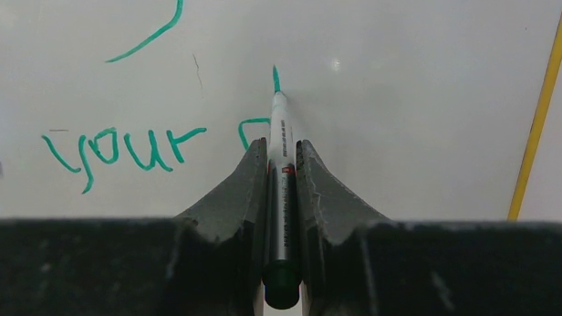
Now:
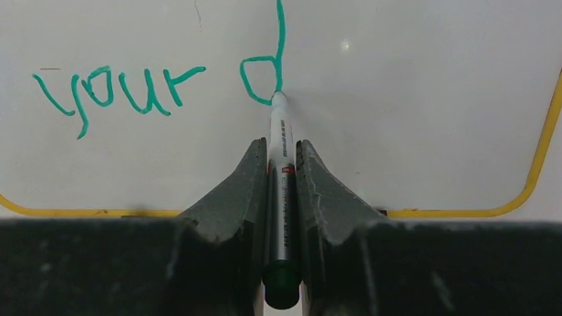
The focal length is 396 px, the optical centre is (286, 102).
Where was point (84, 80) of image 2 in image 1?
[91, 140]
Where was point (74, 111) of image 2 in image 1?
[80, 169]
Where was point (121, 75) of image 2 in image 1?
[126, 135]
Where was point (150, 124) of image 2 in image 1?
[153, 179]
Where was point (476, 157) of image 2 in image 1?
[459, 204]
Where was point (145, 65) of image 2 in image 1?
[149, 126]
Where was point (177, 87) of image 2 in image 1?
[179, 145]
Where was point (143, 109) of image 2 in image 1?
[147, 165]
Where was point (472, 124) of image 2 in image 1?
[453, 174]
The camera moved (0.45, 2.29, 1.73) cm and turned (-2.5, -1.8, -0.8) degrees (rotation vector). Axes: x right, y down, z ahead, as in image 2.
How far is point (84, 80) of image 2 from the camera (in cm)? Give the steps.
Same point in image 1: (91, 140)
Lens distortion: small
Without the rotation = (91, 140) rotated by (2.5, 1.8, 0.8) degrees = (106, 120)
Disparity in y = 120 − 80 = 40 px
Pixels from centre = 120 − 102 = 18 px
Depth = (focal length × move down − pixels from centre × move ahead) ÷ disparity = (396 × 2.29 − 18 × 1.73) ÷ 40 = (906.84 − 31.14) ÷ 40 = 875.7 ÷ 40 = 21.9 cm
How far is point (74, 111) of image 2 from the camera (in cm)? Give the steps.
Same point in image 1: (80, 169)
Lens distortion: small
Without the rotation = (80, 169) rotated by (2.5, 1.8, 0.8) degrees = (96, 148)
Disparity in y = 148 − 111 = 37 px
Pixels from centre = 148 − 102 = 46 px
Depth = (focal length × move down − pixels from centre × move ahead) ÷ disparity = (396 × 2.29 − 46 × 1.73) ÷ 37 = (906.84 − 79.58) ÷ 37 = 827.26 ÷ 37 = 22.4 cm
